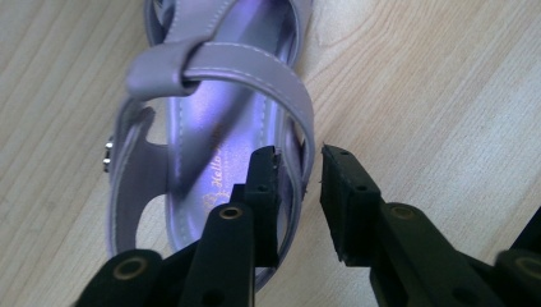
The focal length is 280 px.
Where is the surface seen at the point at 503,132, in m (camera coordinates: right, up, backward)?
(0.112, 0.010, -0.132)

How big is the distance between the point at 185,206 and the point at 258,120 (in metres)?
0.049

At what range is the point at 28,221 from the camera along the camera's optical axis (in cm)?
14.5

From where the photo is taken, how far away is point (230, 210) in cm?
7.3

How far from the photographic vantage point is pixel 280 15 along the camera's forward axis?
5.32 inches

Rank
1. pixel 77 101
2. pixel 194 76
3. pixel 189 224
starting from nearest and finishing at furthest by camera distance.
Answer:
pixel 194 76
pixel 189 224
pixel 77 101

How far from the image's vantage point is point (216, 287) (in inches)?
1.95

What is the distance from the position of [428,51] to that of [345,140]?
0.058 metres

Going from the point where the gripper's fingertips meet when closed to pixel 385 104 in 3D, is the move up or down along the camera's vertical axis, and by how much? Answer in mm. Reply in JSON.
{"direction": "up", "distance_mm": 32}

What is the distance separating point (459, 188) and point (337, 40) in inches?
3.68

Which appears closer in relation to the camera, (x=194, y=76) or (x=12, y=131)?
(x=194, y=76)

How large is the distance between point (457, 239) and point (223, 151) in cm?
12.0

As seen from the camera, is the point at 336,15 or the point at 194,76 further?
the point at 336,15

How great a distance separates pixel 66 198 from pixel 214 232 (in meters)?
0.123

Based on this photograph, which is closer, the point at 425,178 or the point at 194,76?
the point at 194,76

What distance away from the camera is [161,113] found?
0.427 feet

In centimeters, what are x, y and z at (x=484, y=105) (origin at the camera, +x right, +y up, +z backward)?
(10.3, 2.3, -13.2)

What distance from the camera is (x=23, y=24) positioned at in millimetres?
143

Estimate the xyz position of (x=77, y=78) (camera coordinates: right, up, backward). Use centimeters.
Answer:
(-10.0, 3.9, -14.2)

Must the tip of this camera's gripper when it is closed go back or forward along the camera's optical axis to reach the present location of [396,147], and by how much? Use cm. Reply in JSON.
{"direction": "forward", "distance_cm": 2.1}

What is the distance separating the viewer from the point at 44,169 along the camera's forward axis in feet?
0.473

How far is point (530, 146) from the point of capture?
132mm

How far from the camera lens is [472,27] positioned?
13.2 centimetres

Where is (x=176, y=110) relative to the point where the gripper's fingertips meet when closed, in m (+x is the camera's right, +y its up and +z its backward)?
(-0.050, 0.026, -0.006)

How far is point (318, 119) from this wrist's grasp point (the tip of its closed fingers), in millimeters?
36

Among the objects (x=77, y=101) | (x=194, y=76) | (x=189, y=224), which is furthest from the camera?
(x=77, y=101)

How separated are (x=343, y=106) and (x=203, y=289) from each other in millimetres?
110
